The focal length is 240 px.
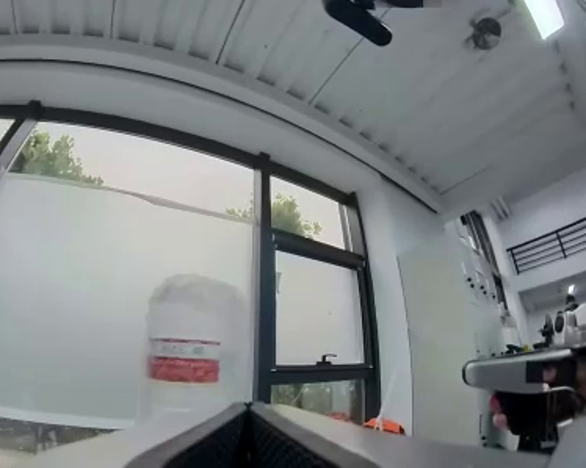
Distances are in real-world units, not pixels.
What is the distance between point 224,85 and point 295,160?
2.438ft

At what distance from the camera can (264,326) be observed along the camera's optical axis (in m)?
1.159

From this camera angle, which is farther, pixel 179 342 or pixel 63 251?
pixel 63 251

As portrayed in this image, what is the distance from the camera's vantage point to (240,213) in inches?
59.41

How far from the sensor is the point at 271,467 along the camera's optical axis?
0.065 m

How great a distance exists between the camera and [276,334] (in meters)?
1.219

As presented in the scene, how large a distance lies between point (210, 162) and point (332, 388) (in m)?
1.767

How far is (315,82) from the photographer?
163.7cm

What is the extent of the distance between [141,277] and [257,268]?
0.631 m

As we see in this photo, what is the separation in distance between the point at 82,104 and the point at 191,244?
1.226 metres

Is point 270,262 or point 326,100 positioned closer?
point 270,262

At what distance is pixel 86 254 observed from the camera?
34.38 inches

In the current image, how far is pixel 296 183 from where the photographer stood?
1.943m

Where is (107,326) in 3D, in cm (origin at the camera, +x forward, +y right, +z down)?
(78.6, -82.1, 38.4)

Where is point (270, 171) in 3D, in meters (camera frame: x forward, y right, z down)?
(1.766, -0.158, -0.464)

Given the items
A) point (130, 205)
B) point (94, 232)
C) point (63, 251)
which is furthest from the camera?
point (130, 205)

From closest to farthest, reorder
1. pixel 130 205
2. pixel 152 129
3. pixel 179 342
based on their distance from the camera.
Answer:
pixel 179 342 < pixel 130 205 < pixel 152 129

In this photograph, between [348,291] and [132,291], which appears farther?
[348,291]

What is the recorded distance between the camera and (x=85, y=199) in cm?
98.5

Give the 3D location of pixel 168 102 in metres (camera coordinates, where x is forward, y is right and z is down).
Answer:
(1.311, -0.725, -0.864)

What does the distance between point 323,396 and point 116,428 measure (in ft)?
4.014

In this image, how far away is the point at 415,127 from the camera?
78.36 inches

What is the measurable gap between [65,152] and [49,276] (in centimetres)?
81.1
